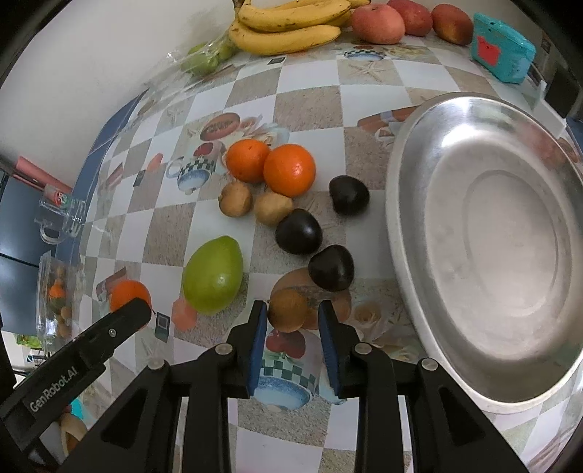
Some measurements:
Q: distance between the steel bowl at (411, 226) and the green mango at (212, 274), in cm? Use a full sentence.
distance from the steel bowl at (411, 226) to the green mango at (212, 274) is roughly 12.1 centimeters
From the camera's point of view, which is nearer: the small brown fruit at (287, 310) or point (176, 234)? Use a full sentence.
Checking the small brown fruit at (287, 310) against point (176, 234), the one with less depth is the small brown fruit at (287, 310).
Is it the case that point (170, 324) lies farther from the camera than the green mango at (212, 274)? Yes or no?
yes
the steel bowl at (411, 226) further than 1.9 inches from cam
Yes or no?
yes
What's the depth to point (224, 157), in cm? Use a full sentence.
In this image, the depth of point (224, 157) is roughly 19.1 centimeters.
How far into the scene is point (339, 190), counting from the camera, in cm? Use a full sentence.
Measured from the camera, point (339, 190) is 12.9 centimeters away.
